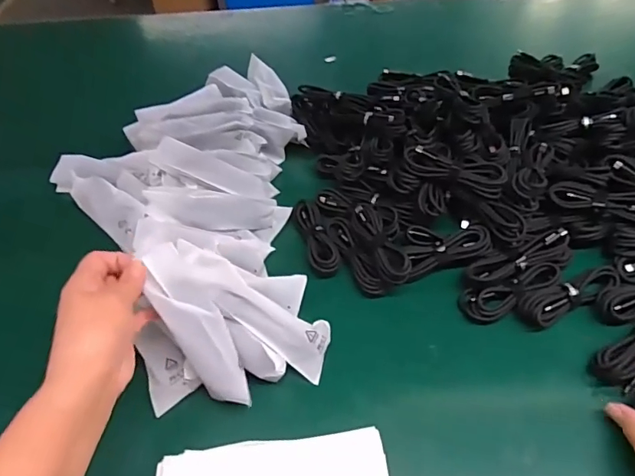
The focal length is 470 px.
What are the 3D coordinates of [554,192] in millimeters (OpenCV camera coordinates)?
(272, -52, 537)

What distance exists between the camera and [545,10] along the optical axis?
191.8cm

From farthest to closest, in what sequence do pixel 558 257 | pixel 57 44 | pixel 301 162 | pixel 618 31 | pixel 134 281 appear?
pixel 618 31, pixel 57 44, pixel 301 162, pixel 558 257, pixel 134 281

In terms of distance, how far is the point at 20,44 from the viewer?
120.3 cm

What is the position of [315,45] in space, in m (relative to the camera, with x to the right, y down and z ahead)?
(-0.003, -0.349, 0.849)

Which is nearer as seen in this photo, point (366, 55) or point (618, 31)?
point (366, 55)

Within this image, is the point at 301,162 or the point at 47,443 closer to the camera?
the point at 47,443

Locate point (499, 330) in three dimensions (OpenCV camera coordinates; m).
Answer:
(0.178, 0.090, 0.459)

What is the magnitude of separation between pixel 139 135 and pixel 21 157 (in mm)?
884

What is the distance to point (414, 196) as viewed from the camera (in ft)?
1.766

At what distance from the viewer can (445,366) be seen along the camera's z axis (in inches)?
17.21

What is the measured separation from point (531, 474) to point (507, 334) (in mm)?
126

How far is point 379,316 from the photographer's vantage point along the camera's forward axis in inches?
19.15

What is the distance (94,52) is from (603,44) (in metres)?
1.964

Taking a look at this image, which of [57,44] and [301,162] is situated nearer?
[301,162]

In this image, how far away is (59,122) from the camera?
132.1 centimetres

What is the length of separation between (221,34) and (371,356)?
0.668 meters

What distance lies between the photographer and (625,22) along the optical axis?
6.193 ft

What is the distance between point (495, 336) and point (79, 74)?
4.371 feet

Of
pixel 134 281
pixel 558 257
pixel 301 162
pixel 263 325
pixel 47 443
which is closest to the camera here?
pixel 47 443

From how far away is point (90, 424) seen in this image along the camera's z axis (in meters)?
0.309

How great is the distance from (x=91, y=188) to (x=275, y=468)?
40.0cm

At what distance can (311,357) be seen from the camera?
1.426ft
